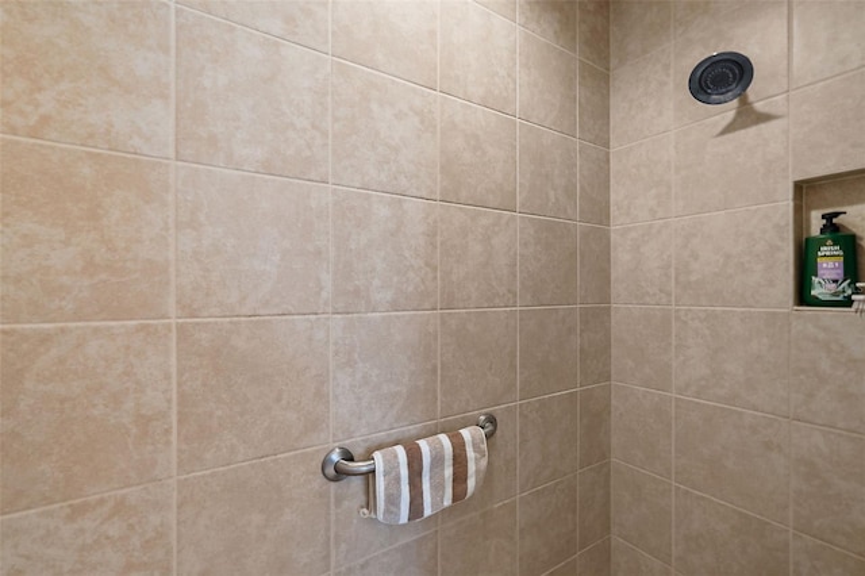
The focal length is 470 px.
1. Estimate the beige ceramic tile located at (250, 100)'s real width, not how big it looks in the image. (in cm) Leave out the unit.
29
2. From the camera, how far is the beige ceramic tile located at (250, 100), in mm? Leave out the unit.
910
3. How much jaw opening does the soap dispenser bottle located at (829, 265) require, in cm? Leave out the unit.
12
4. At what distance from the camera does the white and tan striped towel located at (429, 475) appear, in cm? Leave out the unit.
103
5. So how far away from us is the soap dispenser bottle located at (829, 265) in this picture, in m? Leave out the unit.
1.07
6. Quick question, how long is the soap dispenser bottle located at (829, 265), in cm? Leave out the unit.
21
